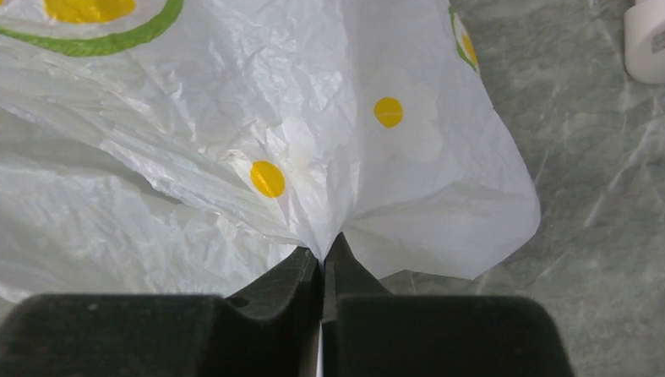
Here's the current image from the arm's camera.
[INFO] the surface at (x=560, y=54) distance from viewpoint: 245 mm.
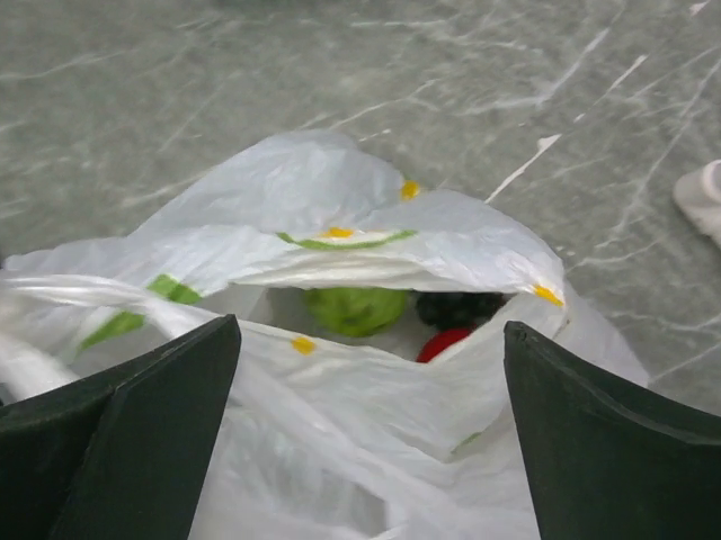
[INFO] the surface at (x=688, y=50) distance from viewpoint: 416 mm.
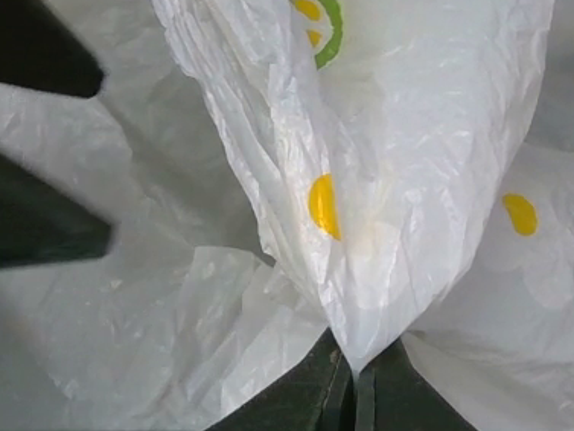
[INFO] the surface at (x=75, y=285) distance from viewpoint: 271 mm.
